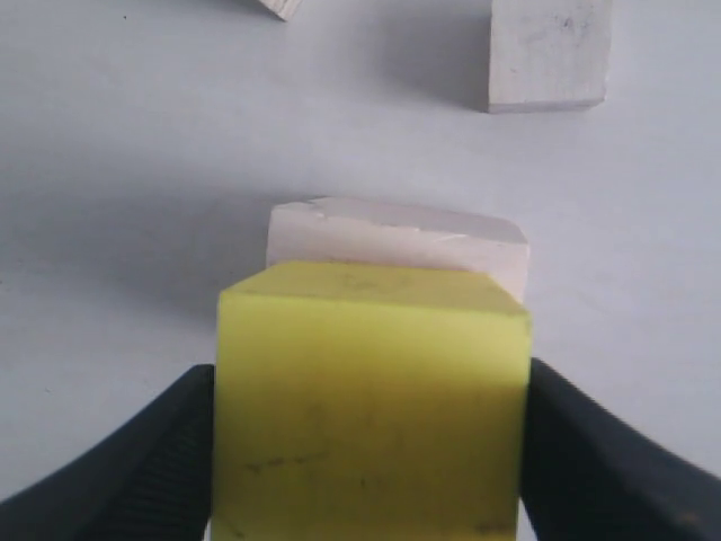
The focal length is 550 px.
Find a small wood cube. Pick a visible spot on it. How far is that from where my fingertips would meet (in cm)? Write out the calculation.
Where the fingertips would meet: pixel (366, 405), depth ≈ 12.0 cm
Small wood cube: pixel (551, 50), depth ≈ 19.2 cm
Ahead = object depth − fingertip depth = 19.2 − 12.0 = 7.2 cm
Right of the fingertips ≈ 6.4 cm
Down from the fingertips ≈ -10.2 cm
Distance = √(ahead² + right² + down²) = √(7.2² + 6.4² + (-10.2)²) = 14.0 cm
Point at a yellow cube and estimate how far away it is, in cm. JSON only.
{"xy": [372, 395], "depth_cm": 10.3}
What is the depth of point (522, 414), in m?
0.102
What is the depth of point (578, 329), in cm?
23.8
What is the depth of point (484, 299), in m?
0.115
